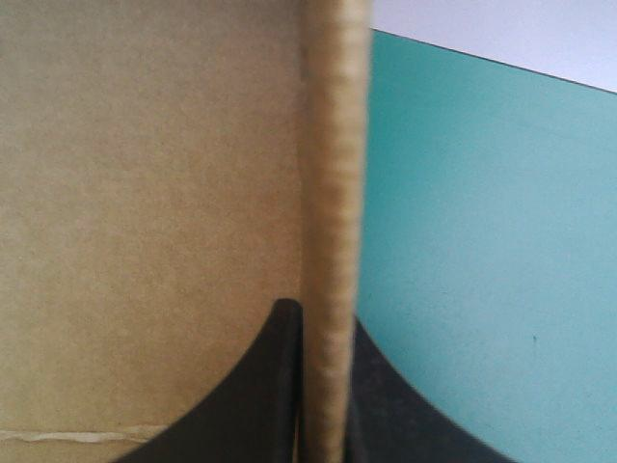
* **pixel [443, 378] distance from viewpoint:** 338 mm
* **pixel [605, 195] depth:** 362 mm
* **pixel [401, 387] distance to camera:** 81 mm
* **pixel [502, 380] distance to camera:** 328 mm
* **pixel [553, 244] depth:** 357 mm
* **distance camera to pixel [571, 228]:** 358 mm
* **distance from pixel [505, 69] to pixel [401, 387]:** 412 mm
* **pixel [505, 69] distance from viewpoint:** 427 mm
